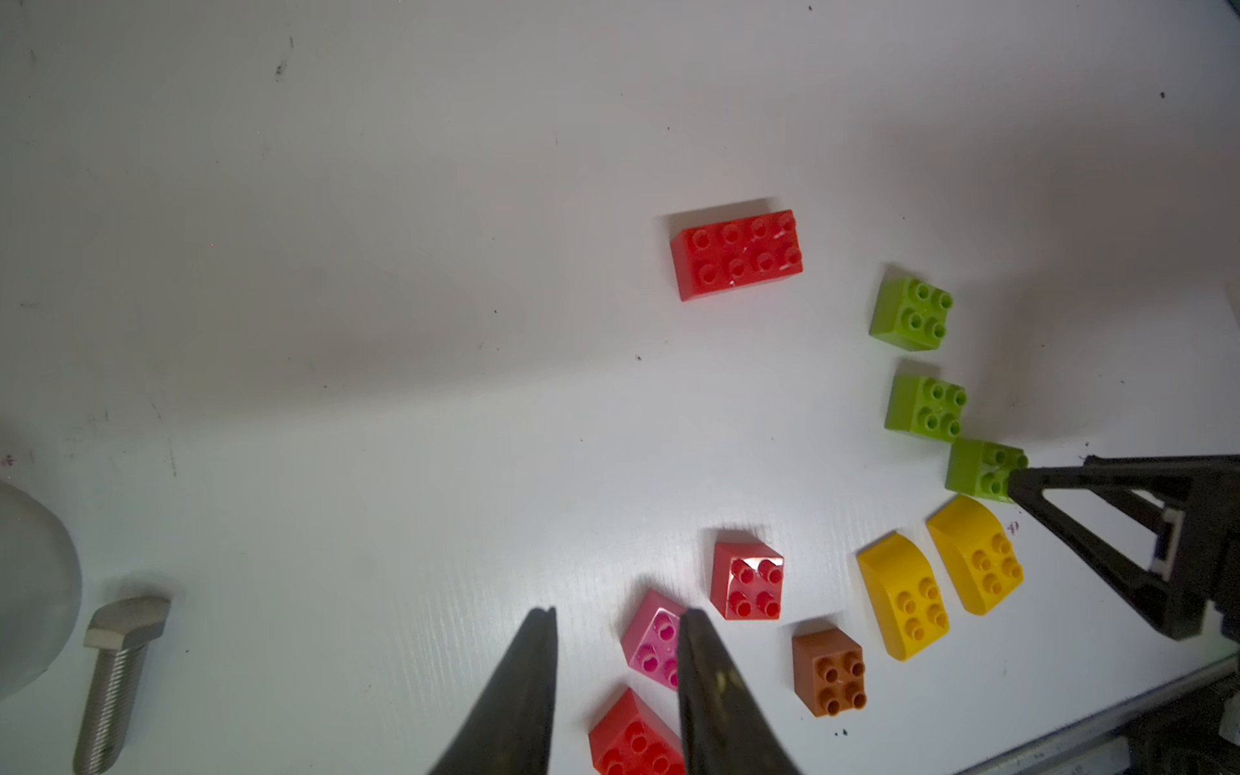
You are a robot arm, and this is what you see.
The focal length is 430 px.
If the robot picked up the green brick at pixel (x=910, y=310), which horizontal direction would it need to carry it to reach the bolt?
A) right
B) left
B)
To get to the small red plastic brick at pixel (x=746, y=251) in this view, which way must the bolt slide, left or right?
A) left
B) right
B)
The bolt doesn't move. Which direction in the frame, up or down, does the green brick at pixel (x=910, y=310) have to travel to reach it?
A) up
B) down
B)
